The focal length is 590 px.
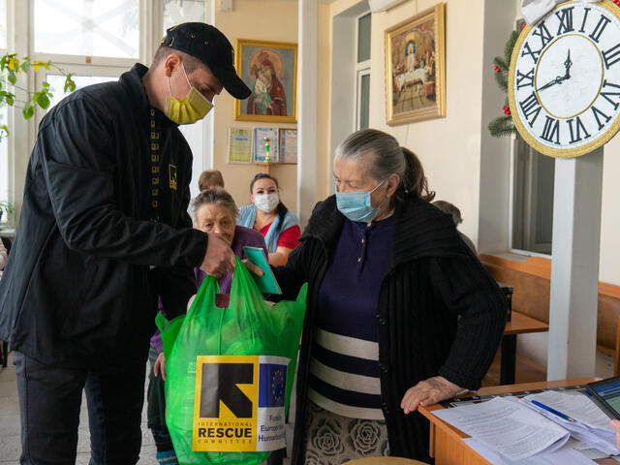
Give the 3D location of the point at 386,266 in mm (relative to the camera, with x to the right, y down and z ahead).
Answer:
(215, 97, 1671)

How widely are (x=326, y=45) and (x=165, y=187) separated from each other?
4623 millimetres

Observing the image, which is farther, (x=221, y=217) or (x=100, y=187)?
(x=221, y=217)

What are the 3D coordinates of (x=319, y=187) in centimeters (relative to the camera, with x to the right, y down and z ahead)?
(10, -47, 620)

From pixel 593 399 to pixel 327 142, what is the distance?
5081 mm

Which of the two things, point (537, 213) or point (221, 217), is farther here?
point (537, 213)

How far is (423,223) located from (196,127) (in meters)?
6.32

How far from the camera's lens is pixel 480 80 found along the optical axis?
384cm

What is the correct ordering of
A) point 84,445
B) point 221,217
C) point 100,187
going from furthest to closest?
point 84,445, point 221,217, point 100,187

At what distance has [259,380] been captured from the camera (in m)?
1.48

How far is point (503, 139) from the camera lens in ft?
12.8

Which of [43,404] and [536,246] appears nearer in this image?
[43,404]

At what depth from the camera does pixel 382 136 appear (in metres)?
1.70

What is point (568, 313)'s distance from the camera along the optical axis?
1.72 metres

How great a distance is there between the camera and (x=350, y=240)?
1785 mm

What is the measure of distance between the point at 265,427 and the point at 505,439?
570 mm

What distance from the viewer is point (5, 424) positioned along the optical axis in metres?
3.40

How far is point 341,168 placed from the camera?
1.73 m

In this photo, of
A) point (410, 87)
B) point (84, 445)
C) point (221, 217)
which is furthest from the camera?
point (410, 87)

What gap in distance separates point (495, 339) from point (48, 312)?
1160mm

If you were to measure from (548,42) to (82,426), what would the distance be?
3.11 m

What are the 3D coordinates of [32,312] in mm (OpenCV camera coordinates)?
(-713, 205, 1518)

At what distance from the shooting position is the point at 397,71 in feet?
15.9
